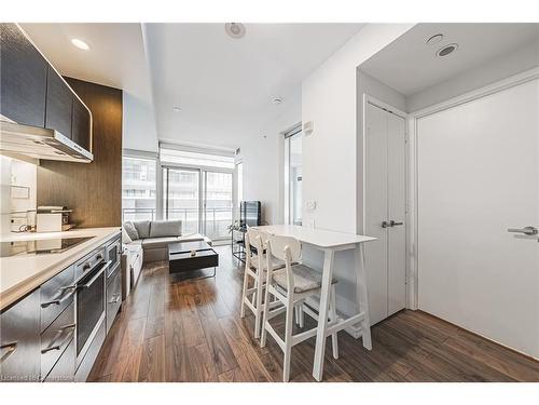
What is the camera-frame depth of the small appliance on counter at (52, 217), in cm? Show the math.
Edge pixels: (35, 225), (74, 225)
Actual size parallel to the image plane ≈ 35.4 cm
Apparent size = 74 − 35 = 39 px
Focal length ≈ 190 px
Depth = focal length × actual size / apparent size = 190 × 35.4 / 39 = 172.5 cm
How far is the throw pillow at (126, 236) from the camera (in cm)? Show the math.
Edge pixels: (122, 227), (131, 242)
Actual size parallel to the image plane ≈ 33.2 cm
Apparent size = √((131 − 122)² + (242 − 227)²) = 17 px
Depth = focal length × actual size / apparent size = 190 × 33.2 / 17 = 371.1 cm
